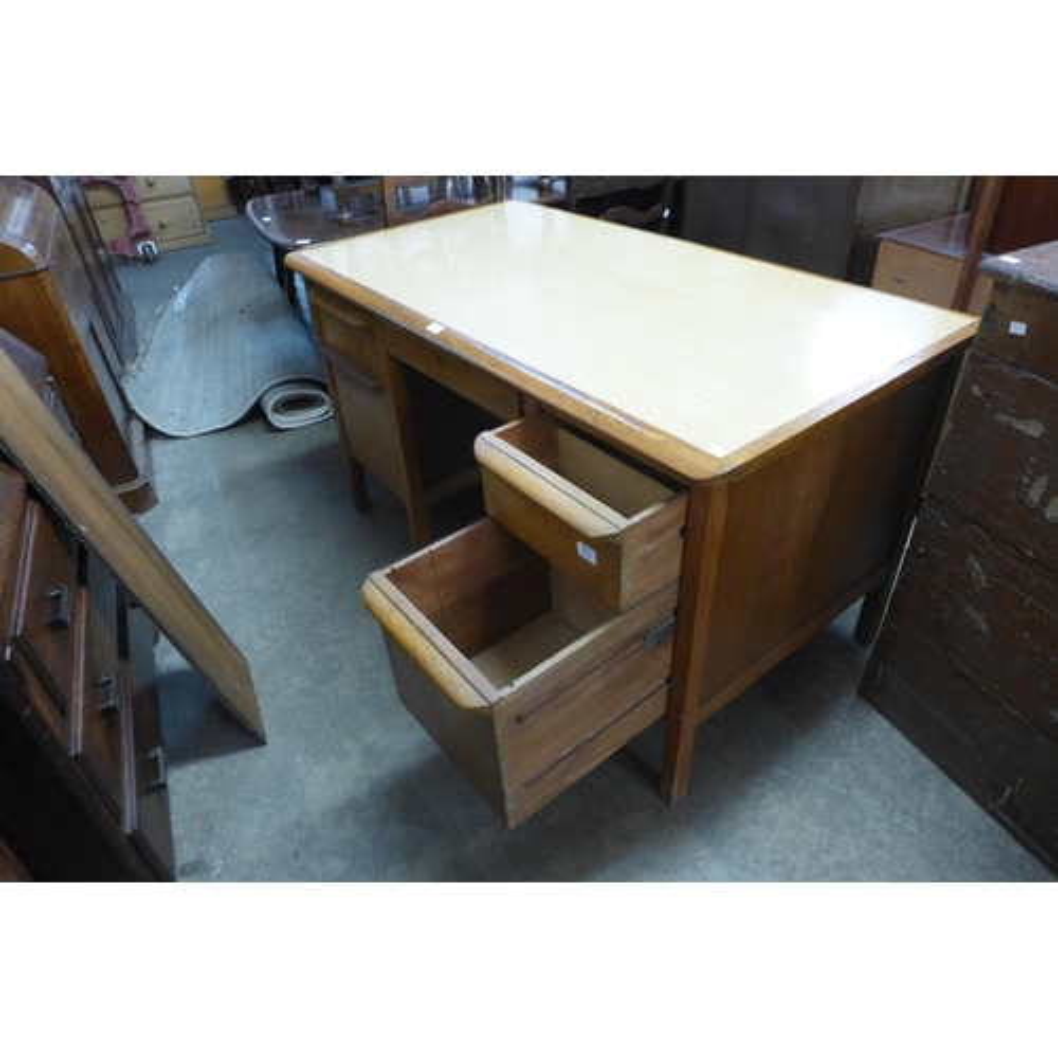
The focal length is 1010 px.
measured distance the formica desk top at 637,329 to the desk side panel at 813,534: 57 centimetres
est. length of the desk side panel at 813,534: 84 centimetres
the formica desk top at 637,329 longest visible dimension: 136 centimetres
